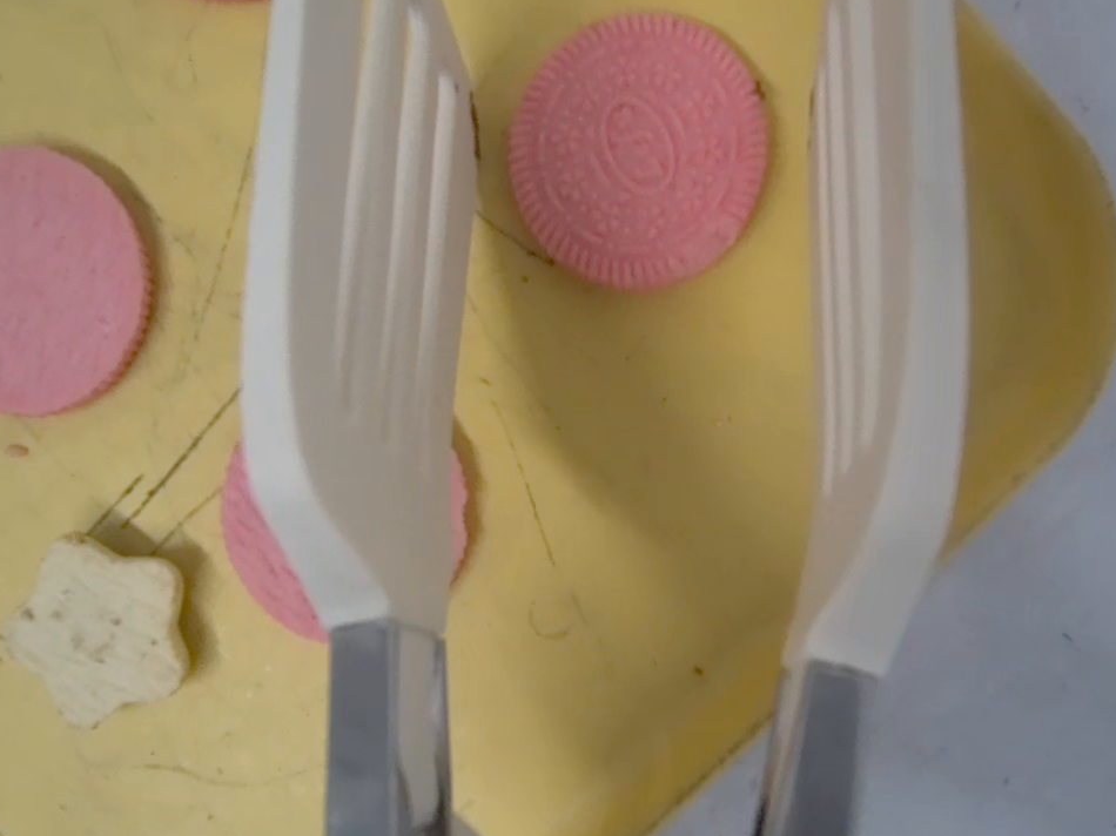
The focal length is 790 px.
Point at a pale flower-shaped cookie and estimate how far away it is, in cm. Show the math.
Pixel: (89, 636)
Opposite edges: (62, 713), (148, 557)
Size in the image = sqrt((148 - 62)**2 + (713 - 557)**2) = 178 px
Physical size ~ 3.0 cm
Distance from the camera = focal length * physical size / size in the image = 790 * 3.0 / 178 = 13.3 cm
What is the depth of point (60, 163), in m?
0.13
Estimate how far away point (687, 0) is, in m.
0.13
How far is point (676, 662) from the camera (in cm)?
13.9
